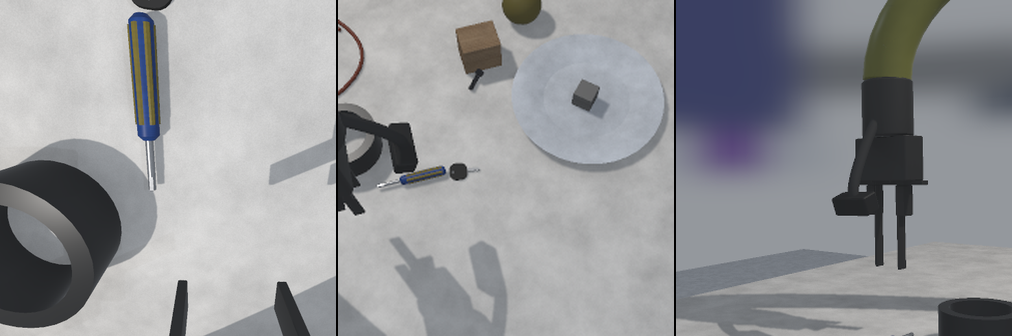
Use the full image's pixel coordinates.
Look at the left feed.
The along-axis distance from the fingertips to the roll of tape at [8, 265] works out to 6.4cm.
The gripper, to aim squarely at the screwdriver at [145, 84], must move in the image up.
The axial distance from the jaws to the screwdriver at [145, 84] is 7.0cm.
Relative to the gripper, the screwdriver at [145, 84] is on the left.
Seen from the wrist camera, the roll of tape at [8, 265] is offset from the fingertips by 15.6cm left.
